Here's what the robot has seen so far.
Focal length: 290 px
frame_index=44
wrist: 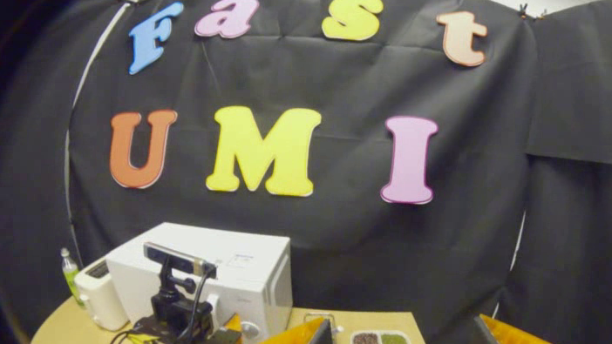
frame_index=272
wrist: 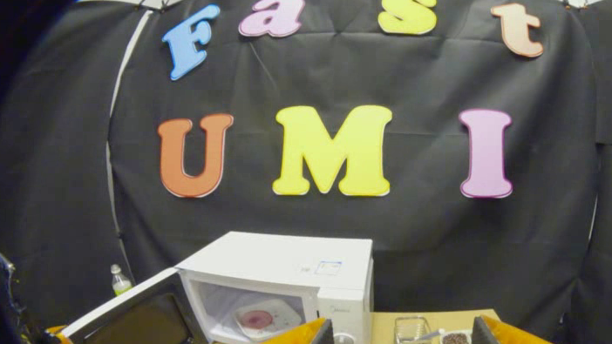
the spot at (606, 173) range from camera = 0.530 m
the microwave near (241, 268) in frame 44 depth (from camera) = 0.571 m
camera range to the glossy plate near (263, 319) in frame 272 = 0.586 m
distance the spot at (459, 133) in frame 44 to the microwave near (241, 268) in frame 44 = 0.777 m
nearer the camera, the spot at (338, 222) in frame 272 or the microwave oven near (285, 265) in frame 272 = the microwave oven near (285, 265) in frame 272
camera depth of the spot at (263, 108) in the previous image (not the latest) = 0.911 m
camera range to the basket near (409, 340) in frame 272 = 0.489 m
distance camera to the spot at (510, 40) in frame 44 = 0.743 m
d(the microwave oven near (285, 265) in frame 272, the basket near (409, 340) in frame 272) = 0.344 m
